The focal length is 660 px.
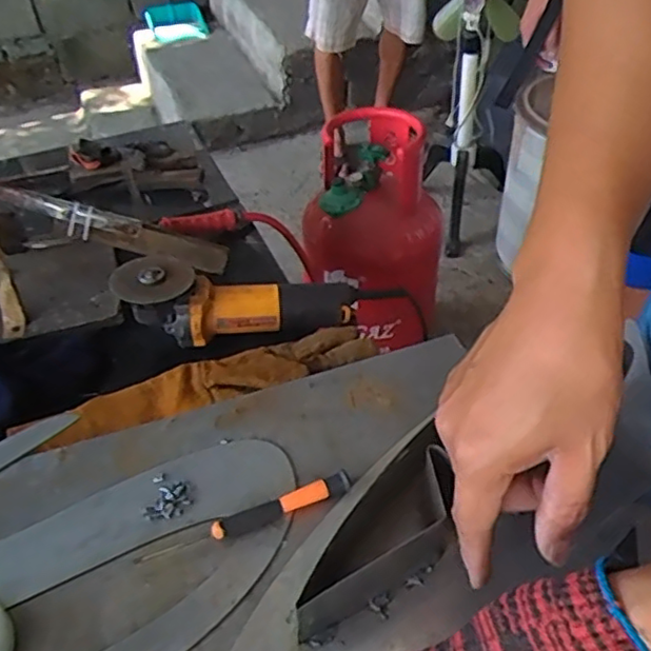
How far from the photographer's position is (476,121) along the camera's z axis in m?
1.878

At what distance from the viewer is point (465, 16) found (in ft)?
5.386

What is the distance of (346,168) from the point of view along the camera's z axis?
2276 mm

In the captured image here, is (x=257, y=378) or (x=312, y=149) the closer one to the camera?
(x=257, y=378)

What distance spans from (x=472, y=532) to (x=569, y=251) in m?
0.148

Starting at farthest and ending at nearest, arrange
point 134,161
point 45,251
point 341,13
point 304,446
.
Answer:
point 341,13 > point 134,161 > point 45,251 > point 304,446

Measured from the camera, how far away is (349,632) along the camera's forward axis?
1.266 feet

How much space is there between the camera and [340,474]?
453 millimetres

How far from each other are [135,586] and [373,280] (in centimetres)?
95.1

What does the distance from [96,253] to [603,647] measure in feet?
2.629

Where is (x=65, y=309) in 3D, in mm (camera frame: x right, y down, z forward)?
(-330, -21, 840)

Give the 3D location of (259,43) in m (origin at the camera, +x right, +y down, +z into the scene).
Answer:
(-0.267, -1.142, 2.678)

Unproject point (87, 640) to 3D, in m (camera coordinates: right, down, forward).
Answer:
(-0.139, 0.185, 0.387)

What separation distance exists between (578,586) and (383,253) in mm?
1055

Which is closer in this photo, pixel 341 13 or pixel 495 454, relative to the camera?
pixel 495 454

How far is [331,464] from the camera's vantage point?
0.475 meters

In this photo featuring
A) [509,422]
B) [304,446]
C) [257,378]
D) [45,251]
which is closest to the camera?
[509,422]

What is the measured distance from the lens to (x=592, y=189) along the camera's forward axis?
323mm

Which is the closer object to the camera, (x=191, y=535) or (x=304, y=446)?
(x=191, y=535)

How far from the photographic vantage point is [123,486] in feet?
1.525

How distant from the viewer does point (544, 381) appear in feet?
0.993

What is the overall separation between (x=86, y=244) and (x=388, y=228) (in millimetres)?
595

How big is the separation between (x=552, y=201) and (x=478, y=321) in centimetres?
140.0
